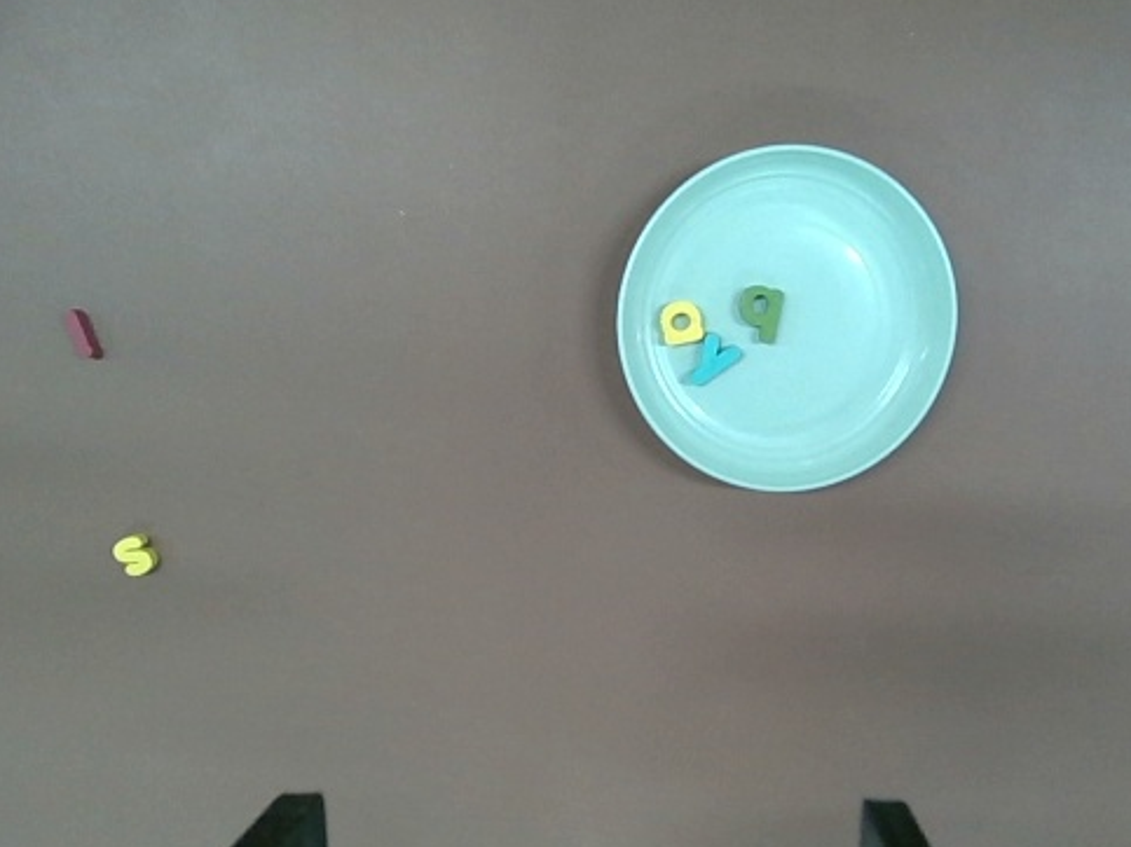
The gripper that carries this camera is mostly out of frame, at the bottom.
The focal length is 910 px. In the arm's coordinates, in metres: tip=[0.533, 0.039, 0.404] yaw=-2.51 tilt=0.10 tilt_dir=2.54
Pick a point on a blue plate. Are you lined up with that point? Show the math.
Blue plate: at (799, 218)
Where the gripper would land: (616, 451)
Gap right in the image ~ 0.110 m
Gap up in the image ~ 0.138 m
Image right, in the arm's axes = (cos(yaw), sin(yaw)) = (cos(-2.51), sin(-2.51)) = (-0.807, -0.590)
Image up, in the arm's axes = (-sin(yaw), cos(yaw)) = (0.590, -0.807)
Move = gap right * image right + gap up * image up = 0.110 * (-0.807, -0.590) + 0.138 * (0.590, -0.807) = (-0.007, -0.176) m
Target = tip + move = (0.533, 0.039) + (-0.007, -0.176) = (0.526, -0.137) m
Length of the move = sqrt((-0.007)**2 + (-0.176)**2) = 0.176 m
Lined up (within 0.02 m)? 0.176 >= 0.02, so no
